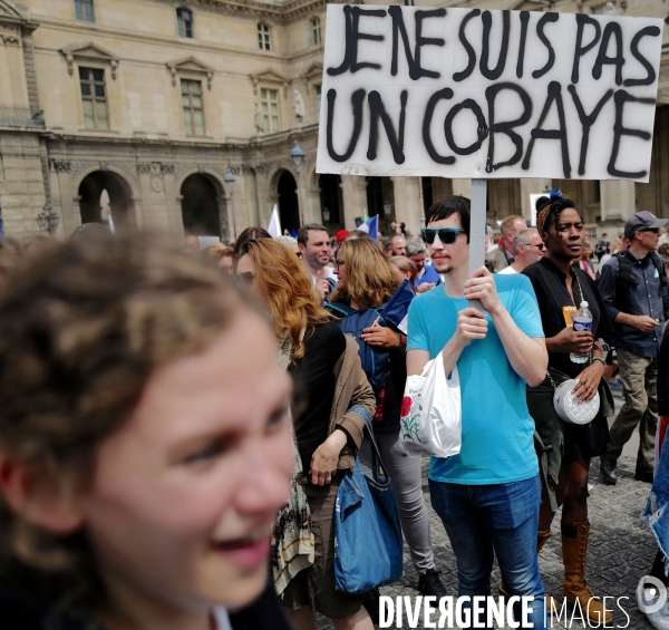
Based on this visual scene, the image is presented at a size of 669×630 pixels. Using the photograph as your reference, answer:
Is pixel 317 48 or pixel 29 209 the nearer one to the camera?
pixel 29 209

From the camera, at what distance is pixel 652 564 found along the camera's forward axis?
3232mm

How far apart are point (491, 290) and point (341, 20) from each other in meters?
1.18

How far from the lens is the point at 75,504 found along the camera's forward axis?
60 cm

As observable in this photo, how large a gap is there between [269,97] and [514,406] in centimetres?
3650

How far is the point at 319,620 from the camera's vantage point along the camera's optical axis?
10.6 ft

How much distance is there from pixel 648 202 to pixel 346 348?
26667 millimetres

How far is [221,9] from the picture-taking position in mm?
33594

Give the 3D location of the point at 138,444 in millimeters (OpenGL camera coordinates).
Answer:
(-186, -123, -580)

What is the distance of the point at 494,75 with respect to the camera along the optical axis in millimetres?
2303

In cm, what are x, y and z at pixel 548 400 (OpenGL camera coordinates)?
(106, -43, -302)

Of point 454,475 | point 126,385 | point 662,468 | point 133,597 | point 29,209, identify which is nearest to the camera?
point 126,385

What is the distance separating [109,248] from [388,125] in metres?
1.88

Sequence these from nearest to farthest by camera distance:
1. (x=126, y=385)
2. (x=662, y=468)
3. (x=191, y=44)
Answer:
(x=126, y=385)
(x=662, y=468)
(x=191, y=44)

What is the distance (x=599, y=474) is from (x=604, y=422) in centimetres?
183

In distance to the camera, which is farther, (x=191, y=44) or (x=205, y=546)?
(x=191, y=44)

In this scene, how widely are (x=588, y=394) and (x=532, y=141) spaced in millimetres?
1277

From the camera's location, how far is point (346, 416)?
2.46m

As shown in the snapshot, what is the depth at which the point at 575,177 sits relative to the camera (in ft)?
8.12

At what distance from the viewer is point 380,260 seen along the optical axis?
3.37 m

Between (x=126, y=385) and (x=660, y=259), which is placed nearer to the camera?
(x=126, y=385)

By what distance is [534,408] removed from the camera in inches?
119

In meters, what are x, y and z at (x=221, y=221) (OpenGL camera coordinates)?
(-6.25, 5.18, -33.62)
